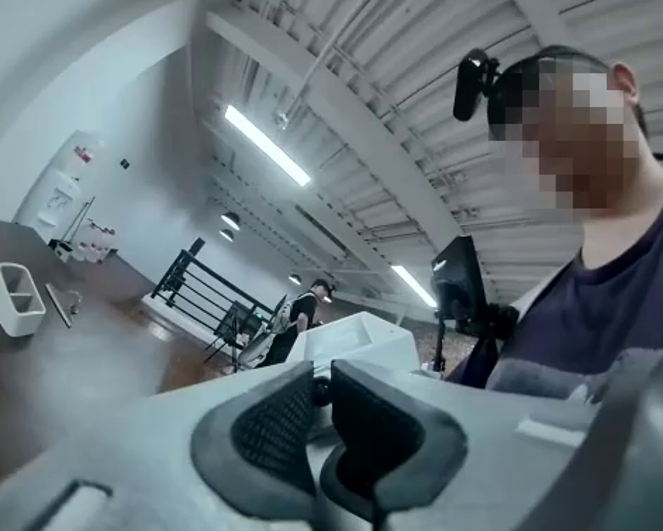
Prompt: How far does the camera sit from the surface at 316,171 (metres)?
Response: 3.00 m

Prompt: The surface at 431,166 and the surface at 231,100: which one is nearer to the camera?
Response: the surface at 431,166

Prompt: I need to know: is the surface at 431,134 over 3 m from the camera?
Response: nope

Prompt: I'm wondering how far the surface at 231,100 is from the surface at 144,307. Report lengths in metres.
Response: 3.18 m

